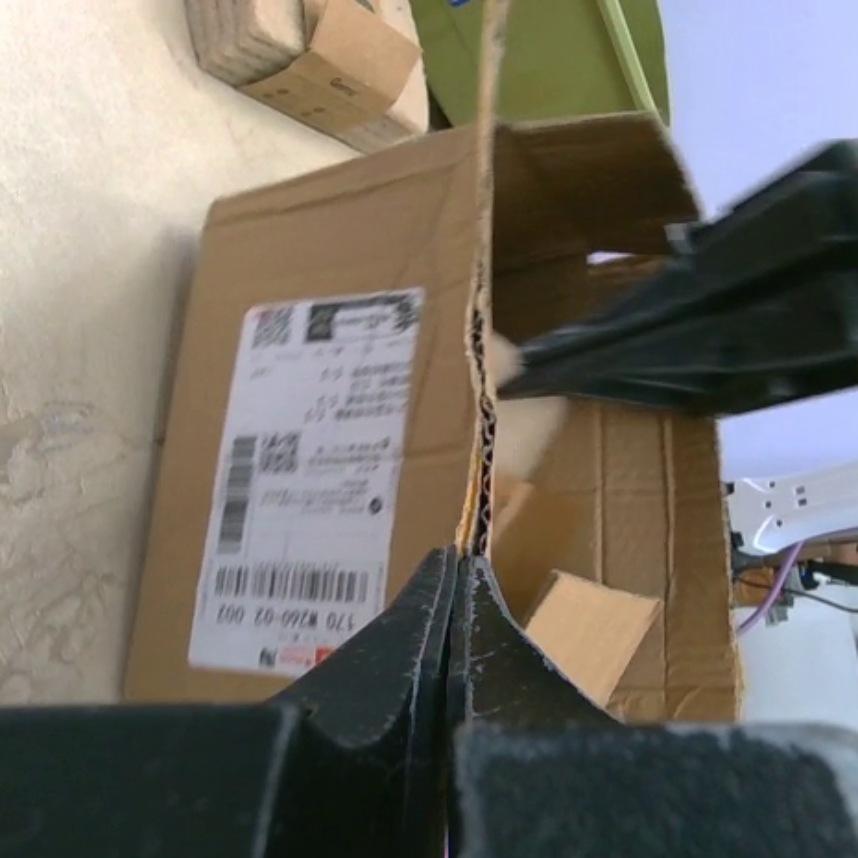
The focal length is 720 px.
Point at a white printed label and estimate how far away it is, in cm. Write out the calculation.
Pixel: (310, 456)
Edge pixels: (281, 673), (328, 300)
Size in pixels = √((328 - 281)² + (673 - 300)²) = 376 px
Actual size ≈ 10.9 cm
Depth = focal length × actual size / size in pixels = 720 × 10.9 / 376 = 20.9 cm
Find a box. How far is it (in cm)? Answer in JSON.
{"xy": [377, 255], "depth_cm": 21.1}
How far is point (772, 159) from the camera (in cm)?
75.5
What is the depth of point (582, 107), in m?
0.53
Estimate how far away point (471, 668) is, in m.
0.09
